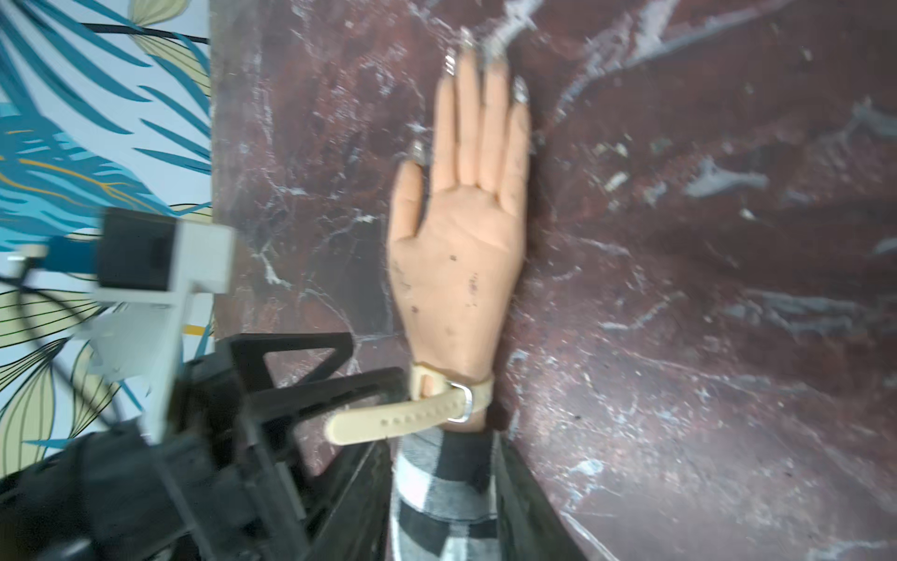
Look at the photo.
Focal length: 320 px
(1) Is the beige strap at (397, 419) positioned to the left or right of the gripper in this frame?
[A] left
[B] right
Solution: A
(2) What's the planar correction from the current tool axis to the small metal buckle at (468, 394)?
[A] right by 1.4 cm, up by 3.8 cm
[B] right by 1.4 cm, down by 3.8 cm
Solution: B
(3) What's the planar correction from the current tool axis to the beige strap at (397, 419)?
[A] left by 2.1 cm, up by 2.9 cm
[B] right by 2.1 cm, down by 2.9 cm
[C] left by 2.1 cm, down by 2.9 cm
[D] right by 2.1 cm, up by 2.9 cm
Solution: C
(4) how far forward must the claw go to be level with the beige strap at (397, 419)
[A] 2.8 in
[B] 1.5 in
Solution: B
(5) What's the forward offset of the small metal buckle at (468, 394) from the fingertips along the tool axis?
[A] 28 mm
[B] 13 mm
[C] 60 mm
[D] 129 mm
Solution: C
